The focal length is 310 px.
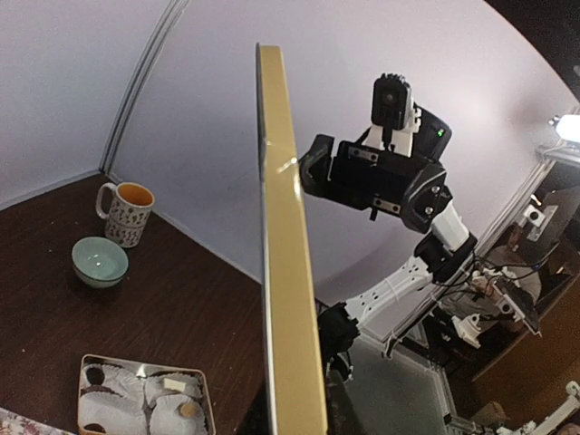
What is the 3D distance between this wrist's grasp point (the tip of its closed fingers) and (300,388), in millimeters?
38

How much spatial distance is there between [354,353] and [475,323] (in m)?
0.850

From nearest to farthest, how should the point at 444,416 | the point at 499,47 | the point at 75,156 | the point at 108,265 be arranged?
1. the point at 108,265
2. the point at 499,47
3. the point at 75,156
4. the point at 444,416

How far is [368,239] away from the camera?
780mm

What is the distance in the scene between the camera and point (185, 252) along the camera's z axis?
2.352 ft

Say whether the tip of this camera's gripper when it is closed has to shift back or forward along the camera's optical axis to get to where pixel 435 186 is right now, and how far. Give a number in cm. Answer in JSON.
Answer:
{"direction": "forward", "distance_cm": 16.2}

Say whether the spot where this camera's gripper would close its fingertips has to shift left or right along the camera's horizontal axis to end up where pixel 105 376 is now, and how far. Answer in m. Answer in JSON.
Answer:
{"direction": "left", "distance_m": 0.284}

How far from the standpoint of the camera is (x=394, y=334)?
2.772 ft

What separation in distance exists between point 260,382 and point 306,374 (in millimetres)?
542

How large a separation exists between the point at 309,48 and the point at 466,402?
307.4 cm

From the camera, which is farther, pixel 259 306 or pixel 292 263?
pixel 259 306

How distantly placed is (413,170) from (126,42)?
72.2 cm

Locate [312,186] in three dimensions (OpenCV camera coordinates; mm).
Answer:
(14, -39, 297)

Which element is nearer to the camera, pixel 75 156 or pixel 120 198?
pixel 120 198

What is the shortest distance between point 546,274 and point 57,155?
4.072m

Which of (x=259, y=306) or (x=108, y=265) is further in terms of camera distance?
(x=259, y=306)

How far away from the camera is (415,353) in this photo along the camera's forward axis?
921 millimetres

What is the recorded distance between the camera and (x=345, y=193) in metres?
0.320

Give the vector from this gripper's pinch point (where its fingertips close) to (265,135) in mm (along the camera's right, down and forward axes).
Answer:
(-12, -83, 3)

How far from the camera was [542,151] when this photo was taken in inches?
23.28

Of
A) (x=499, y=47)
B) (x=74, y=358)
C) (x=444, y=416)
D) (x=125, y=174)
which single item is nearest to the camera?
(x=74, y=358)

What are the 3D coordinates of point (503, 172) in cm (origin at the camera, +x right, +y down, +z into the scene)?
(52.5, -13.8, 65.3)

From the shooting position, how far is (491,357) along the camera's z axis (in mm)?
2511

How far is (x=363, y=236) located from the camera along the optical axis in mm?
778

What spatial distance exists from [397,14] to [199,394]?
867mm

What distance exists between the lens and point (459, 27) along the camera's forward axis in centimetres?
55.3

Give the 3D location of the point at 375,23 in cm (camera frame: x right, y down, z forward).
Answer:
(18.1, -47.5, 59.0)
